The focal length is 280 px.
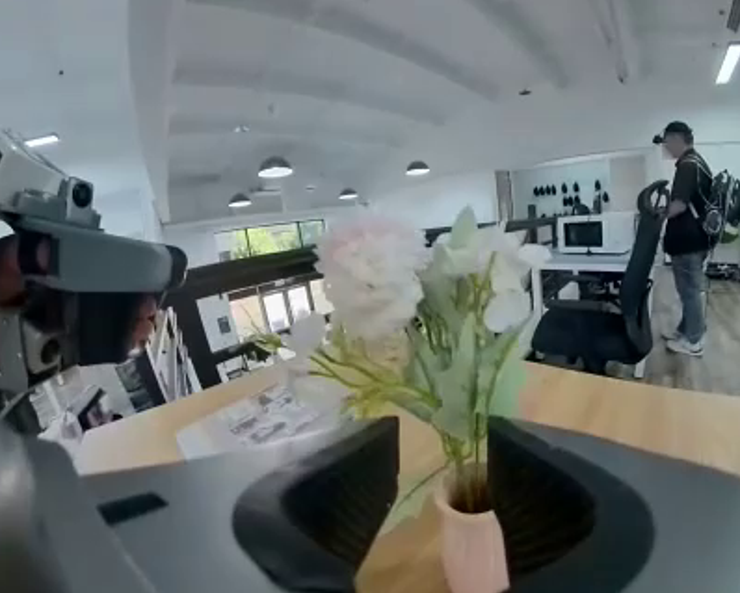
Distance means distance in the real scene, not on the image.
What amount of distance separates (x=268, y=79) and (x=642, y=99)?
601.2 centimetres

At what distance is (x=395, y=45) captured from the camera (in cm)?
294.2

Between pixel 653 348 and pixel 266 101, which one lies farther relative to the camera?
pixel 266 101

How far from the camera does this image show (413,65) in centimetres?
338.6

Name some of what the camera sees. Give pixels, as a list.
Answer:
- small pink vase (471, 541)
- flowers (408, 279)

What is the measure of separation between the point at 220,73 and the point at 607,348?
490.9 cm

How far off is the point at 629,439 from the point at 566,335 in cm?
99.2

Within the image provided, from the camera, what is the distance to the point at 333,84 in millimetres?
3808

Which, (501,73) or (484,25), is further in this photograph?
(501,73)

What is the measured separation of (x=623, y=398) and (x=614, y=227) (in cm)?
152.6

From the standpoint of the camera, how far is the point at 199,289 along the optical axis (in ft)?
2.37

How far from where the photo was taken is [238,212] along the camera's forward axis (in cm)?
716.6

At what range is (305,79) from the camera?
3576 mm

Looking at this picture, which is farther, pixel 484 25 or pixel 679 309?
pixel 484 25

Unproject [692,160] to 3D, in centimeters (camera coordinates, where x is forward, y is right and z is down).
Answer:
(83.7, 181.6, -80.8)

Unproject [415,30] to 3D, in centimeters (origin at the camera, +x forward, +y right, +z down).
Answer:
(263.4, 35.8, -326.9)

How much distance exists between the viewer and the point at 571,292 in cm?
234.7

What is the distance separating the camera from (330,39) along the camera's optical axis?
108.98 inches
